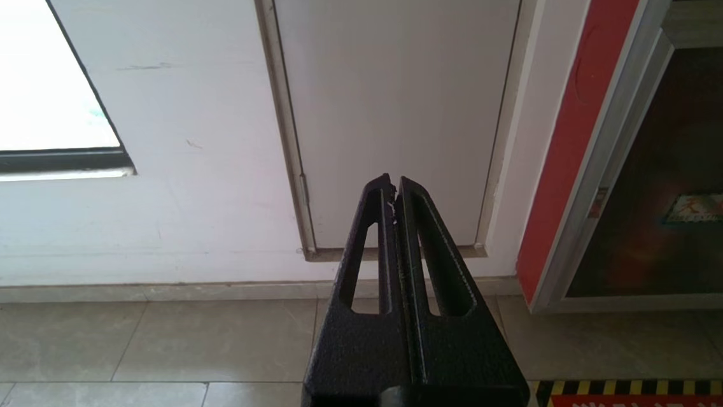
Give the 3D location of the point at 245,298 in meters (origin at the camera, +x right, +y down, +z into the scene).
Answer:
(-0.401, 0.331, 1.441)

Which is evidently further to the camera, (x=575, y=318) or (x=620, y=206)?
(x=575, y=318)

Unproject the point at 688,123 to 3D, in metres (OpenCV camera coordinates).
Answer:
(0.609, -0.149, 0.771)

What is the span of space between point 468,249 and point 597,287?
1.204 feet

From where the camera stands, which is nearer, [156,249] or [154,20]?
[154,20]

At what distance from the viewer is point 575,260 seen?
3.327 feet

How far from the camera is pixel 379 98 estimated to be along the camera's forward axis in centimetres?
99.1

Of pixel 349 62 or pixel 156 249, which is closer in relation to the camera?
pixel 349 62

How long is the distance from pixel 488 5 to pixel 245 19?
0.496 metres

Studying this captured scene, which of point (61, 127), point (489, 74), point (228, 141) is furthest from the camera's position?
point (61, 127)

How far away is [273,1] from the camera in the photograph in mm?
851

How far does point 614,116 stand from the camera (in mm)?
765

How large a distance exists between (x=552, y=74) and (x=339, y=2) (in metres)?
0.480

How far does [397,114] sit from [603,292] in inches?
28.78

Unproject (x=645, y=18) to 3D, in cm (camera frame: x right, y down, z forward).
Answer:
(44.9, -29.1, 65.6)

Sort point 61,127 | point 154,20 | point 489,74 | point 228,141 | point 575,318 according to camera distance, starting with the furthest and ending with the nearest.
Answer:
point 575,318
point 61,127
point 228,141
point 489,74
point 154,20

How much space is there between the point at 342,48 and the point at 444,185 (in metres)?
0.469

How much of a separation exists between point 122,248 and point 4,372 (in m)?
0.560

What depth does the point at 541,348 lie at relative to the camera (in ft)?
4.076

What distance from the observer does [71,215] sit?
123.4 centimetres

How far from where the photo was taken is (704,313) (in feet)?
4.185

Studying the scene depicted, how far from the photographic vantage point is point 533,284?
1.135 meters

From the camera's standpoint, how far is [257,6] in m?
0.838
